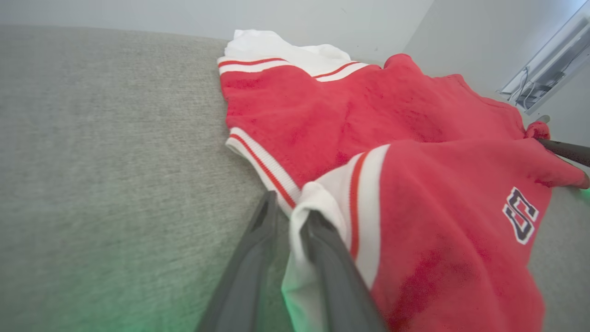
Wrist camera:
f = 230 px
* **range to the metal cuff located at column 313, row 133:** Not found
